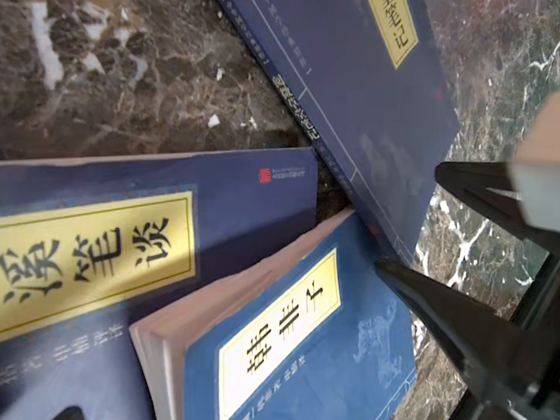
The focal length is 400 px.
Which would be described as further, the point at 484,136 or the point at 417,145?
the point at 484,136

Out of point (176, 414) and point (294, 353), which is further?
point (294, 353)

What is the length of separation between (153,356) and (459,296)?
13.0 cm

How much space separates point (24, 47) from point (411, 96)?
0.701ft

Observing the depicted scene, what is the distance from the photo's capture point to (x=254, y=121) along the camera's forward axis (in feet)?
0.619

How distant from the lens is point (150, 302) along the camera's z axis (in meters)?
0.135

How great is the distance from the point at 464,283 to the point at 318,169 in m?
0.206

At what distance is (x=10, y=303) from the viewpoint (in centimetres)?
10.3

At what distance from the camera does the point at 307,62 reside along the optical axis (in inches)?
7.58

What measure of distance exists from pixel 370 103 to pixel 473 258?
204mm

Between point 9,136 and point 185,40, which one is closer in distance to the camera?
point 9,136

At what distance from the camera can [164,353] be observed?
0.384ft

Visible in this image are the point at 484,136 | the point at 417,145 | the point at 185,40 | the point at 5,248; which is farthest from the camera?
the point at 484,136

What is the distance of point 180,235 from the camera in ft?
0.470

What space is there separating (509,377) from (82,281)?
0.498ft

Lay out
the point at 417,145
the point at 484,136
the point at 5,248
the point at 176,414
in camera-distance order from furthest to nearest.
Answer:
the point at 484,136
the point at 417,145
the point at 176,414
the point at 5,248

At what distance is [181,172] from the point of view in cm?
14.1

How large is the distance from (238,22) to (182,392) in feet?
0.450

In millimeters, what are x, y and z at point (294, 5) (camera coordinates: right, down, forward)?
(7, -92, 188)

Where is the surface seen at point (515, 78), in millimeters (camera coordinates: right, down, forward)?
(248, -130, 414)

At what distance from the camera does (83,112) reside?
139mm

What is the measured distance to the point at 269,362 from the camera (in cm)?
16.2

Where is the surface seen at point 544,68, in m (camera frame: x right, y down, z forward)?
(0.322, -0.163, 0.480)
